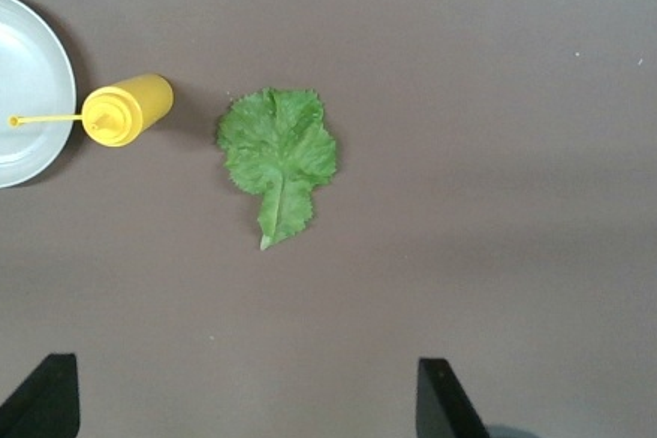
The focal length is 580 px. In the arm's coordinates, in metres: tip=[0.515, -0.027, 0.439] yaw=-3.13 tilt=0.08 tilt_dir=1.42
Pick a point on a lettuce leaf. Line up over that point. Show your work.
Lettuce leaf: pixel (280, 151)
Where the gripper would land: (280, 140)
Error right in the picture ~ -0.001 m
Error up in the picture ~ -0.012 m
Picture right, in the arm's axes = (cos(yaw), sin(yaw)) = (cos(-3.13), sin(-3.13)) = (-1.000, -0.012)
Picture up, in the arm's axes = (-sin(yaw), cos(yaw)) = (0.012, -1.000)
Move = error right * picture right + error up * picture up = -0.001 * (-1.000, -0.012) + (-0.012) * (0.012, -1.000) = (0.001, 0.012) m
Goal = tip + move = (0.515, -0.027) + (0.001, 0.012) = (0.516, -0.015) m
Length of the move = sqrt(0.001**2 + 0.012**2) = 0.012 m
Already lined up (within 0.02 m)? 0.012 < 0.02, so yes
